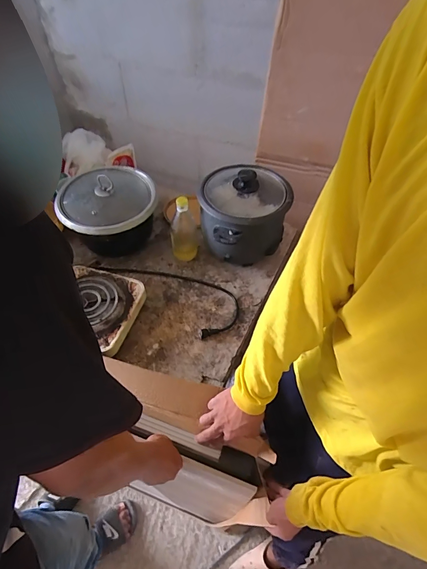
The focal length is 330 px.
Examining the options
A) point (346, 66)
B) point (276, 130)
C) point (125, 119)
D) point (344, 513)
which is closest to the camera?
point (344, 513)

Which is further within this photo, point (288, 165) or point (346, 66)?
point (288, 165)

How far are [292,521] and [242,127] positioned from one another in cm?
121.9

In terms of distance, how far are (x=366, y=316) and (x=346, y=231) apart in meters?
0.09

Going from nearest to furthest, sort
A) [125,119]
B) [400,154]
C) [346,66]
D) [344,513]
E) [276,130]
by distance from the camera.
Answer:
[400,154] → [344,513] → [346,66] → [276,130] → [125,119]

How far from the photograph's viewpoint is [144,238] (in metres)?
0.96

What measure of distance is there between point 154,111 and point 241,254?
2.441 feet

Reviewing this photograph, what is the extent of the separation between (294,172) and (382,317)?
2.662ft

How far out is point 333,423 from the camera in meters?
0.53

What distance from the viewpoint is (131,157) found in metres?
0.98

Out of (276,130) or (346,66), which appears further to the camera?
(276,130)

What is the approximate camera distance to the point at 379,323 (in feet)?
1.02

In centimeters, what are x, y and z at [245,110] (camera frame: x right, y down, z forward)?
(10.5, -58.2, 124.5)

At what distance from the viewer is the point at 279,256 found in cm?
92.7

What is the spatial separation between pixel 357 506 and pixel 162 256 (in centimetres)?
70.0

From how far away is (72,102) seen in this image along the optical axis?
1.32 m

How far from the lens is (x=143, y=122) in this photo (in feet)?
4.33

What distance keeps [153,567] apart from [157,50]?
64.26 inches

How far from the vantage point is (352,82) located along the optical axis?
914mm

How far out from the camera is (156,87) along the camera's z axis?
3.960 feet

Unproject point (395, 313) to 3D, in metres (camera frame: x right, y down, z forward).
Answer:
(0.150, 0.026, 0.284)

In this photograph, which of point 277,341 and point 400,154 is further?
point 277,341

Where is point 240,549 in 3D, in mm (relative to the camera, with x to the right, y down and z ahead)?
(86, 840, 952)
